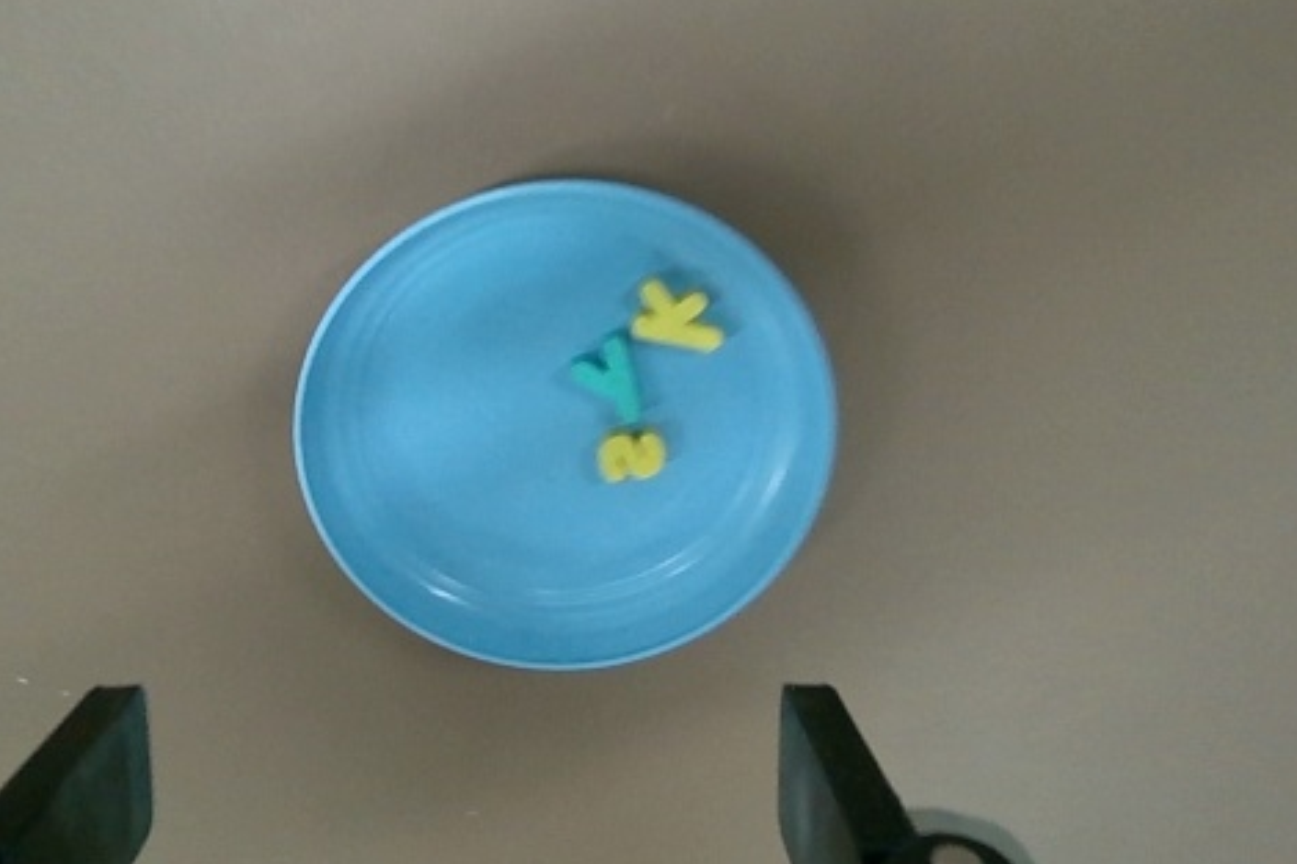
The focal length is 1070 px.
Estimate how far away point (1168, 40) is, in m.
0.378
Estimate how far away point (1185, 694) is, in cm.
46.6
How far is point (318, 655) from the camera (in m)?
0.449
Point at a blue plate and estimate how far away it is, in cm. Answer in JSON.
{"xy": [451, 432], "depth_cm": 40.8}
